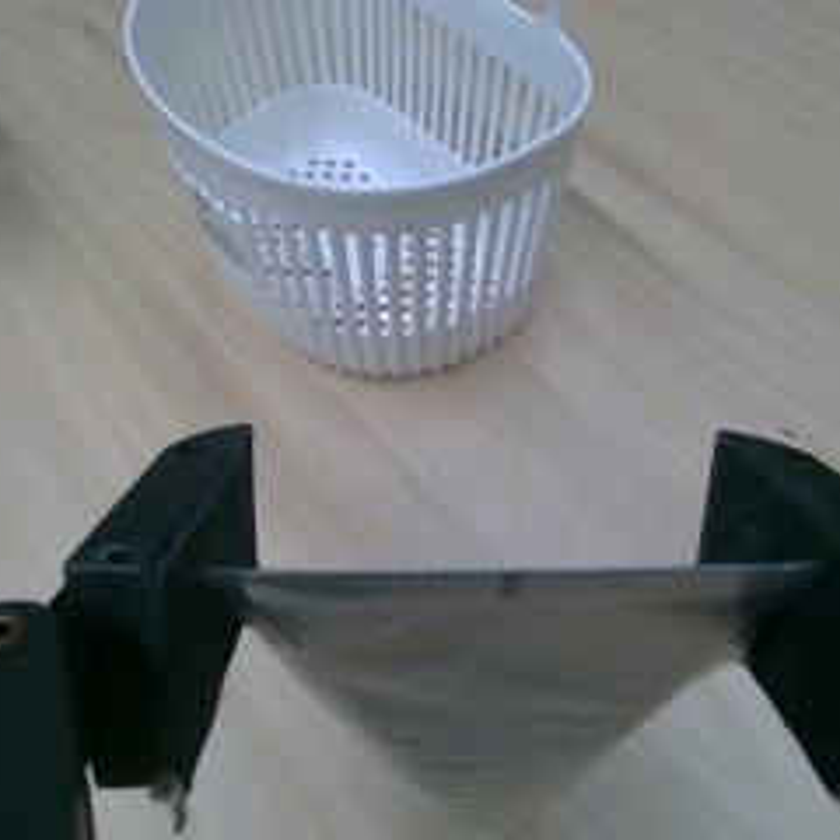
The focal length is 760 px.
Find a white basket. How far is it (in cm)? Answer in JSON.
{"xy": [372, 117], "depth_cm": 33.8}
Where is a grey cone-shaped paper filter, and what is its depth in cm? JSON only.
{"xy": [491, 673], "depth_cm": 7.6}
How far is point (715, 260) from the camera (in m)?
0.322
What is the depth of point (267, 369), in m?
0.298
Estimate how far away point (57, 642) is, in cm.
6.4
